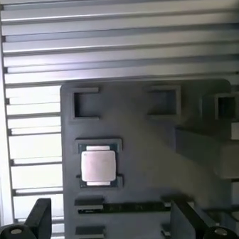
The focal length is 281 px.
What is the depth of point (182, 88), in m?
0.349
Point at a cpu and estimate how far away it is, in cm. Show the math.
Pixel: (98, 166)
Edges: (81, 167), (116, 167)
Span in pixels = 116 − 81 = 35 px
Physical span ≈ 4.2 cm
Depth = focal length × physical span ÷ span in pixels = 281 × 4.2 ÷ 35 = 33.7 cm
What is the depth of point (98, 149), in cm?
34.0
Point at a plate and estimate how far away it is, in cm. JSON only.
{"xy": [147, 157], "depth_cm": 35.2}
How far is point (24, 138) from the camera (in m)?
0.358
